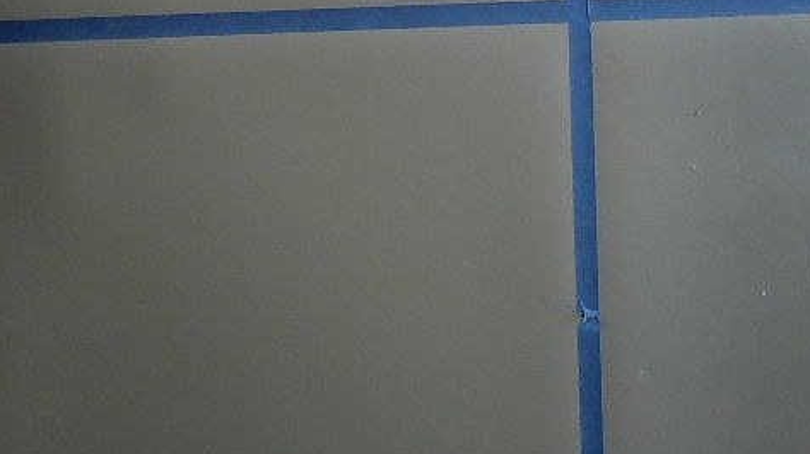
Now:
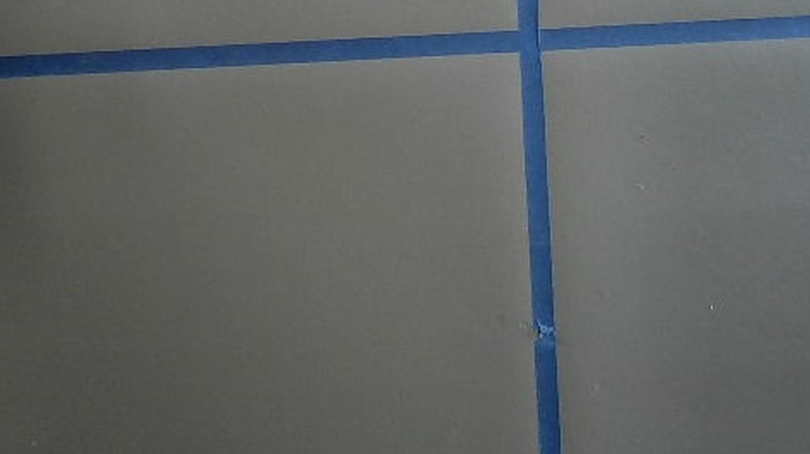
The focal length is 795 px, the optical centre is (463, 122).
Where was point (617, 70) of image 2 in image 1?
[671, 43]
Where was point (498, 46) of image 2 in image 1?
[545, 16]
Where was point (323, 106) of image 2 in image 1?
[361, 77]
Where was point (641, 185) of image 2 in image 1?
[693, 164]
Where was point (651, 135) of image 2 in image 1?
[705, 112]
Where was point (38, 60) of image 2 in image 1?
[63, 24]
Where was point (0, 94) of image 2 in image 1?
[24, 59]
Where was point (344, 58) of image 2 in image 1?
[383, 27]
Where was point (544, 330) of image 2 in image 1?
[588, 314]
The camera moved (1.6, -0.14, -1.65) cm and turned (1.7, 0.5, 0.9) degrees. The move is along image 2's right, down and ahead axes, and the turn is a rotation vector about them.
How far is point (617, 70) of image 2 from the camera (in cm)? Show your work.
Match in image 1: (671, 43)
Lens distortion: small
With the camera's turn undone = (671, 43) rotated by (-1.7, -0.5, -0.9) degrees = (662, 64)
Parallax in x = 662 − 617 = 45 px
Pixels from centre = 662 − 463 = 199 px
Depth = (focal length × move right − pixels from centre × move ahead) ÷ parallax = (795 × 1.6 − 199 × (-1.65)) ÷ 45 = (1272 − (-328.35)) ÷ 45 = 1600.35 ÷ 45 = 35.6 cm
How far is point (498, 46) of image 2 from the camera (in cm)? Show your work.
Match in image 1: (545, 16)
Lens distortion: small
With the camera's turn undone = (545, 16) rotated by (-1.7, -0.5, -0.9) degrees = (536, 39)
Parallax in x = 536 − 498 = 38 px
Pixels from centre = 536 − 463 = 73 px
Depth = (focal length × move right − pixels from centre × move ahead) ÷ parallax = (795 × 1.6 − 73 × (-1.65)) ÷ 38 = (1272 − (-120.45)) ÷ 38 = 1392.45 ÷ 38 = 36.6 cm
